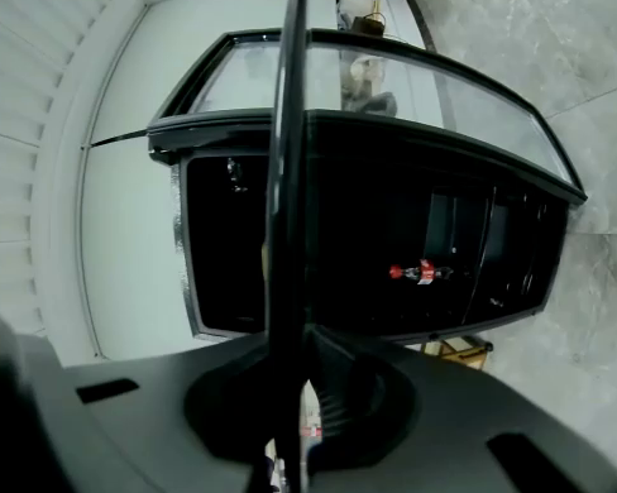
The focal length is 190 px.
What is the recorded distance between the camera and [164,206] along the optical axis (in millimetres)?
976

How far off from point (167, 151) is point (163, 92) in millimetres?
1342

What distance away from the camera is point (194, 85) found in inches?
9.44

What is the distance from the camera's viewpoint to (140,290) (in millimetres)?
1014

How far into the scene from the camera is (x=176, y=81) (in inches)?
34.67

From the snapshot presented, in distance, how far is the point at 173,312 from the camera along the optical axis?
1.032 metres

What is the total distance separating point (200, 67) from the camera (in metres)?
0.249

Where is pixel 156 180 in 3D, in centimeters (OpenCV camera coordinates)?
(-94.7, -39.8, 95.9)

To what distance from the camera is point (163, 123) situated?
191mm

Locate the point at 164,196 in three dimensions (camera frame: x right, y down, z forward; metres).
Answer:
(-0.867, -0.290, 0.971)

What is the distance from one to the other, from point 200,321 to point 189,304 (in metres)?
0.043

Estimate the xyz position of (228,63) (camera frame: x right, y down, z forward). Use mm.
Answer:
(-163, -365, 272)

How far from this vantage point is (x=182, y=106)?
22.2 cm

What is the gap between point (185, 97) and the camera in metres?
0.227
